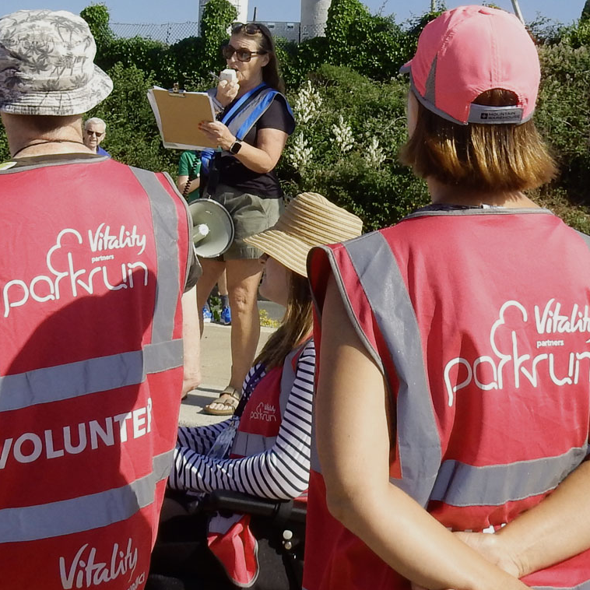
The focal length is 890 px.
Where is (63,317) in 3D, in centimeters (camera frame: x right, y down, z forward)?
(-50, 5, 190)

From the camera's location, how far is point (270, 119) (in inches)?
190

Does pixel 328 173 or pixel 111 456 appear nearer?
pixel 111 456

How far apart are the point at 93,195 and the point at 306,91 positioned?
46.7ft

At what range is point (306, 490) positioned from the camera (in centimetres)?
253

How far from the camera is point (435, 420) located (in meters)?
1.42

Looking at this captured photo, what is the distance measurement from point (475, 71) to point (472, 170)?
16 centimetres

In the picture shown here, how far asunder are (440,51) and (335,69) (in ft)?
56.8

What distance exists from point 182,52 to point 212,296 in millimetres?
13952

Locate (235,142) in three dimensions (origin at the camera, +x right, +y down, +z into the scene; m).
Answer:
(-0.32, -0.82, 4.73)

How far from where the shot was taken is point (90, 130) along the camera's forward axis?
7119mm

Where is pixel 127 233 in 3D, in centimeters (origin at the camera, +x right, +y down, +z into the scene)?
(-38, -14, 200)

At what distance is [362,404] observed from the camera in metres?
1.38

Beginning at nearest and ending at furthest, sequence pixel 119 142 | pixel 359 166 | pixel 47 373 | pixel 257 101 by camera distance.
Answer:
pixel 47 373
pixel 257 101
pixel 359 166
pixel 119 142

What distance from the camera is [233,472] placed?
2.55 meters

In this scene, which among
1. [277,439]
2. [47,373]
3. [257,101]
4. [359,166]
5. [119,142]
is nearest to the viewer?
[47,373]

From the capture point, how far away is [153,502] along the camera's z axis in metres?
2.14

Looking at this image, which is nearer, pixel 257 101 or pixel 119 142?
pixel 257 101

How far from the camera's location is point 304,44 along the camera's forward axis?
65.3ft

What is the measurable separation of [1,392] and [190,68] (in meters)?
20.6

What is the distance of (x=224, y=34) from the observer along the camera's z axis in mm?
21676

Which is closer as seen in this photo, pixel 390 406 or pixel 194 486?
pixel 390 406

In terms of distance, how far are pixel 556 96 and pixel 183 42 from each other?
10.2 metres
